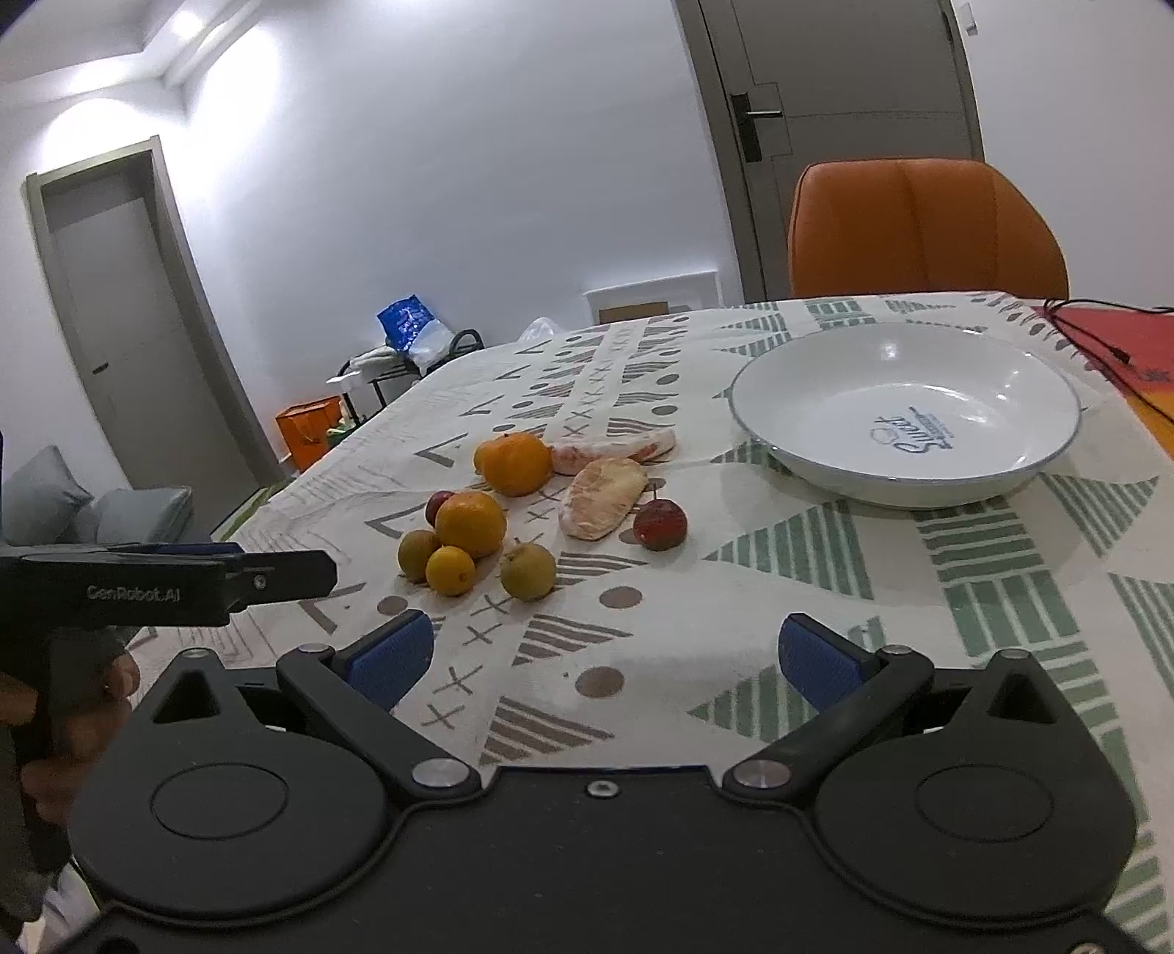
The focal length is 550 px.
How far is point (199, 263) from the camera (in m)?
1.978
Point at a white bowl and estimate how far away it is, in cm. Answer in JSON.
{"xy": [890, 415], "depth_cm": 30.4}
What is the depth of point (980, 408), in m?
0.279
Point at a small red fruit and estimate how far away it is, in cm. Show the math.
Position in the image: (662, 525)
Edge pixels: (633, 524), (687, 524)
Size in the image = 687 - 633 = 54 px
Real size ≈ 2.6 cm
Depth = focal length × real size / size in the image = 550 × 2.6 / 54 = 26.5 cm
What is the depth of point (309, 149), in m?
1.716
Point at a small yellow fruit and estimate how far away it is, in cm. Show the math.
Position in the image: (450, 571)
Edge pixels: (450, 546), (450, 596)
Size in the image = 596 - 546 = 50 px
Real size ≈ 2.5 cm
Depth = focal length × real size / size in the image = 550 × 2.5 / 50 = 27.5 cm
